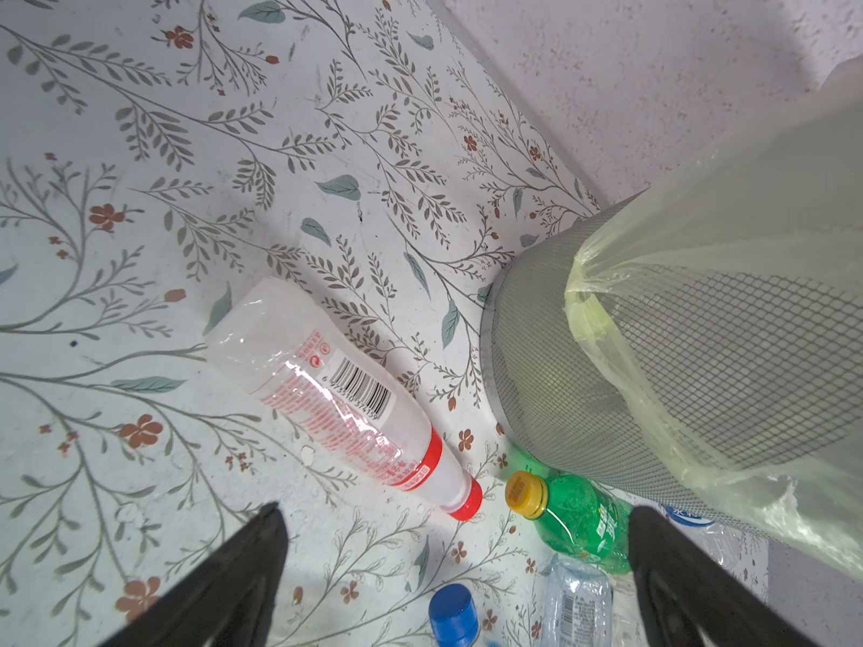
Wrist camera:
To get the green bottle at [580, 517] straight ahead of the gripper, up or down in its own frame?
down
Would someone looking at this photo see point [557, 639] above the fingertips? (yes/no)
no
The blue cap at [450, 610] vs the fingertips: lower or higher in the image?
lower
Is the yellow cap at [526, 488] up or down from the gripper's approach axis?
down
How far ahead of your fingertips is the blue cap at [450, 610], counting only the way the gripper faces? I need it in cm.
6.5 cm
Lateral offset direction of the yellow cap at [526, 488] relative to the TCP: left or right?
right
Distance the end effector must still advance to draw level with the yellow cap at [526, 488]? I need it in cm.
13.2 cm
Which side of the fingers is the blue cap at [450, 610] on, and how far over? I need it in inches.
left: 0.4 in
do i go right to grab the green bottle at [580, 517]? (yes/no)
yes
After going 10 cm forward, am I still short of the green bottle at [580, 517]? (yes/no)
yes
